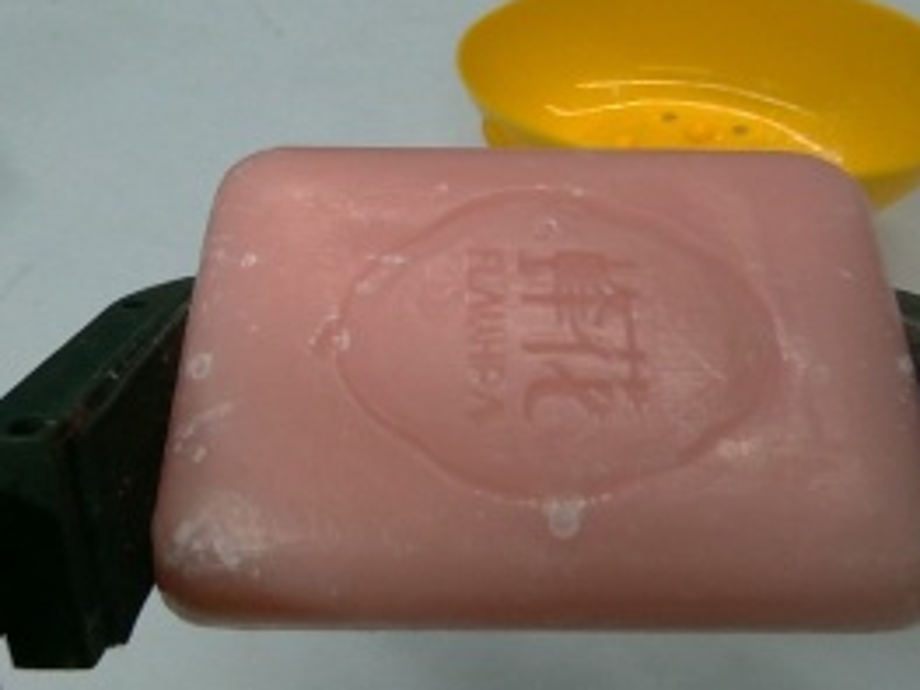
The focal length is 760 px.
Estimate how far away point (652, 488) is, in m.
0.067
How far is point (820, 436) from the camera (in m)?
0.070
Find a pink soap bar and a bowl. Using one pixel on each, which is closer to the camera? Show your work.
Pink soap bar: pixel (550, 415), depth ≈ 7.0 cm
Bowl: pixel (666, 57), depth ≈ 21.8 cm
Compare the depths: 7.0 < 21.8
Answer: pink soap bar
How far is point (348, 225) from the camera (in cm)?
8.0
